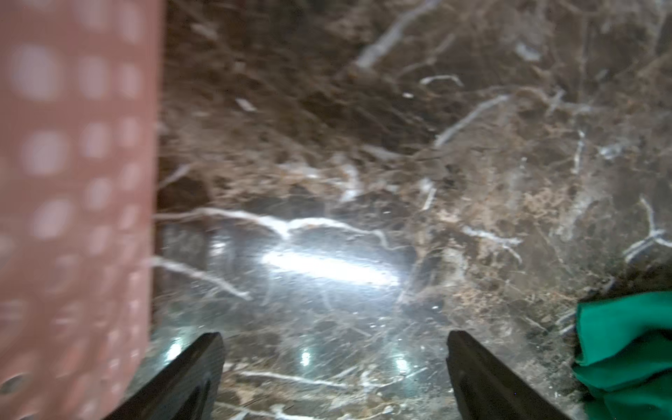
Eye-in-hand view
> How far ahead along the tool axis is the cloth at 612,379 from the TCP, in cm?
6.0 cm
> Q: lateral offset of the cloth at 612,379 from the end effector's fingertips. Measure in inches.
9.8 in to the right
